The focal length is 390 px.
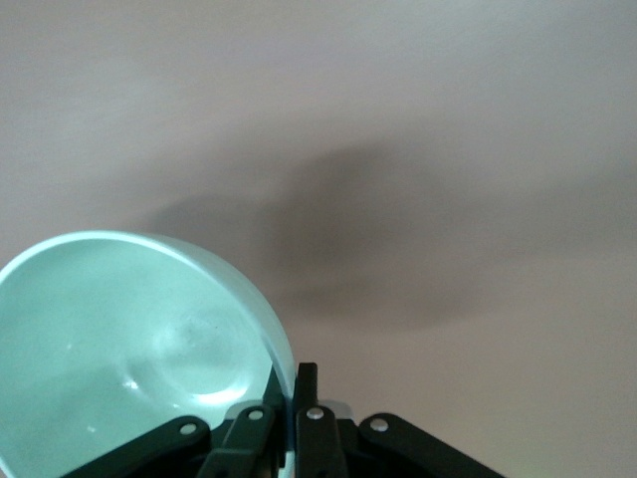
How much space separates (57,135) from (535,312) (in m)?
0.346

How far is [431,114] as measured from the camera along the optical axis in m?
0.222

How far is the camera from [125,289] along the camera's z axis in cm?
17.0

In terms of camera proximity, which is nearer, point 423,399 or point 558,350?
point 558,350

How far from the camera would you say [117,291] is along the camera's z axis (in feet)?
0.556

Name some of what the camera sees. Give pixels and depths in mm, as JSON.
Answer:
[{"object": "green bowl", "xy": [129, 348], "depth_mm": 183}]

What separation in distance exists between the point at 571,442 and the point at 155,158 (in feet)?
1.257

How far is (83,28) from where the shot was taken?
0.734ft

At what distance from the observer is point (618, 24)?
195 millimetres

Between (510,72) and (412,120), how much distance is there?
57 millimetres

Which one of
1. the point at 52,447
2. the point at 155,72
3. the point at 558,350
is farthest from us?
the point at 558,350

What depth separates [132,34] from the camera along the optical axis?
0.222m

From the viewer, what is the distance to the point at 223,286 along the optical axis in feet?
0.434

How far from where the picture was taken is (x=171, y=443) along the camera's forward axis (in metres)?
0.102

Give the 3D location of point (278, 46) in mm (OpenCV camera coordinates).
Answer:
(-24, -110, 216)

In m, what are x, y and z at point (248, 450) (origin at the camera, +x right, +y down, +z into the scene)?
(-0.018, 0.052, 0.095)

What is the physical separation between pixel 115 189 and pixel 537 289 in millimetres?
296

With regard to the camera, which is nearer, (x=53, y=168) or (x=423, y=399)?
(x=53, y=168)
